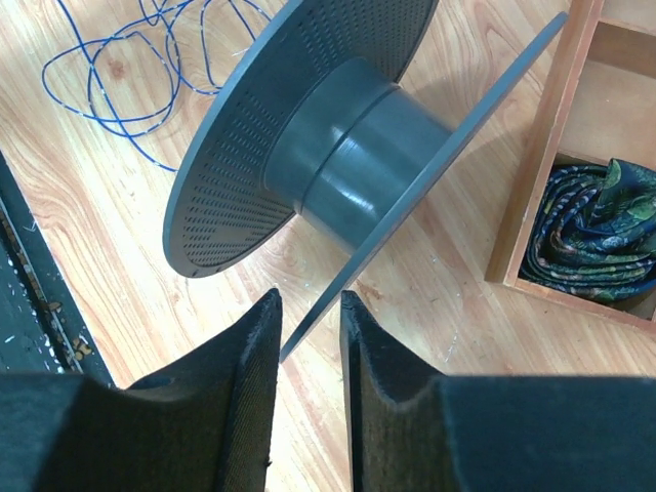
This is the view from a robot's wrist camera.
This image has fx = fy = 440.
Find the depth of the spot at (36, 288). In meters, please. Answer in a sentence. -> The spot at (36, 288) has a depth from the camera of 0.357 m.
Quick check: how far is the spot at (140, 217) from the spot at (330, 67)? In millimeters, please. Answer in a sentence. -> A straight line from the spot at (140, 217) to the spot at (330, 67) would be 232 mm long.
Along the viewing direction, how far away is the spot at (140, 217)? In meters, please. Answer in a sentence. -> The depth of the spot at (140, 217) is 0.340 m.
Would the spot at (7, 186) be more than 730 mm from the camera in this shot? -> Nope
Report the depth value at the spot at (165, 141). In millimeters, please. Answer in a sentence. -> The camera is separated from the spot at (165, 141) by 341 mm.
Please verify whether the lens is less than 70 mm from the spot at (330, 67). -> Nope
